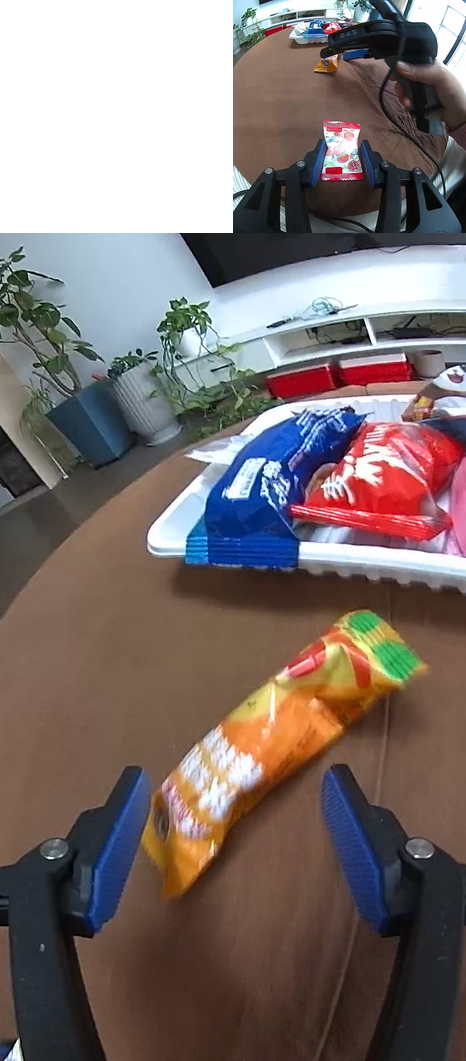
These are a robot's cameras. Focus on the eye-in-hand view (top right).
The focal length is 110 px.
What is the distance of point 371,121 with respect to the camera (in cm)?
15.4

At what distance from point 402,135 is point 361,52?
0.151m

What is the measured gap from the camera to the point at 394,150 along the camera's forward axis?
13.8cm

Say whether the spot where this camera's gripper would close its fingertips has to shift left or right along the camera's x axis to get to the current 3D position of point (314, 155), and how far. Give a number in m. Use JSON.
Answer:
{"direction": "left", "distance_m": 0.022}

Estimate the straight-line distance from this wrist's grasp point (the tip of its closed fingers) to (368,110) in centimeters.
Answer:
6.3

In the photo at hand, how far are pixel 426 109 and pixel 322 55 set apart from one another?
162mm

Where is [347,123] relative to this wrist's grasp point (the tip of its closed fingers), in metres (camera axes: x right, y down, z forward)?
(0.005, -0.026, 0.000)

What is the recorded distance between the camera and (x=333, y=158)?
0.110m

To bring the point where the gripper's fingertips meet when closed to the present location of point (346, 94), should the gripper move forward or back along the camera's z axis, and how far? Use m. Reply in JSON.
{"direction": "forward", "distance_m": 0.039}

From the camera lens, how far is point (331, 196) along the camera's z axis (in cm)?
9.8

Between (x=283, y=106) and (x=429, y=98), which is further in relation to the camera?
(x=283, y=106)

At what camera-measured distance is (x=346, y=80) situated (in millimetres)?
186

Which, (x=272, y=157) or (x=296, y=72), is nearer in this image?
(x=272, y=157)

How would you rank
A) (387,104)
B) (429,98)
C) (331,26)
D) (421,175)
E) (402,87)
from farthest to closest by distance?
1. (331,26)
2. (387,104)
3. (402,87)
4. (429,98)
5. (421,175)

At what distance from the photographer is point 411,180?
0.210 feet

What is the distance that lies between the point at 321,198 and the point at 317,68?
0.660 feet

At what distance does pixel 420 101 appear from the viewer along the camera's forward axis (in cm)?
10.2

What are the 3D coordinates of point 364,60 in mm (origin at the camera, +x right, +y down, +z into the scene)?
(36, -130, 233)

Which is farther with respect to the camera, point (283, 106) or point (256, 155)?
point (283, 106)

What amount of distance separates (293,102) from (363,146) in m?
0.113

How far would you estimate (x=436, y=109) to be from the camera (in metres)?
0.087

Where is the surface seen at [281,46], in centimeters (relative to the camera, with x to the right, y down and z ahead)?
(-19.9, -21.2, 23.4)

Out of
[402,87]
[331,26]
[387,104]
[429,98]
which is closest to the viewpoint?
[429,98]

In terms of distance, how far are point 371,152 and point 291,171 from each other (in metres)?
0.070

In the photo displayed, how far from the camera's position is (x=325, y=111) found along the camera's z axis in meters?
0.148

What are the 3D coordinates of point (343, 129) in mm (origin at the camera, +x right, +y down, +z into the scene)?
(-7, 15, 126)

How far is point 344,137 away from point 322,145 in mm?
28
